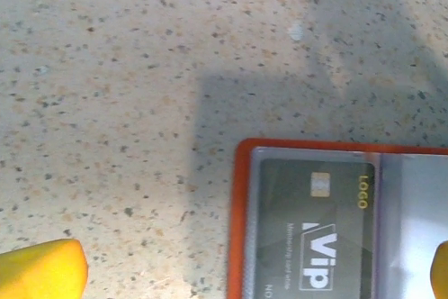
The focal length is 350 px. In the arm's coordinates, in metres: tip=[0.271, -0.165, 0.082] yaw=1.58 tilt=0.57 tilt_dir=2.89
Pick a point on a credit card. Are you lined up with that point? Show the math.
Credit card: pixel (320, 250)
Spot straight below the gripper: (233, 217)
Offset right in the image: about 0.039 m
Offset up in the image: about -0.014 m
Image right, in the arm's axes = (cos(yaw), sin(yaw)) = (cos(1.58), sin(1.58)) = (-0.009, 1.000)
Image up, in the arm's axes = (-sin(yaw), cos(yaw)) = (-1.000, -0.009)
Move = offset right * image right + offset up * image up = 0.039 * (-0.009, 1.000) + (-0.014) * (-1.000, -0.009) = (0.014, 0.039) m
Target = tip + move = (0.271, -0.165) + (0.014, 0.039) = (0.285, -0.126) m
Distance to move = sqrt(0.014^2 + 0.039^2) = 0.041 m
Lined up (within 0.02 m)? 0.041 >= 0.02, so no
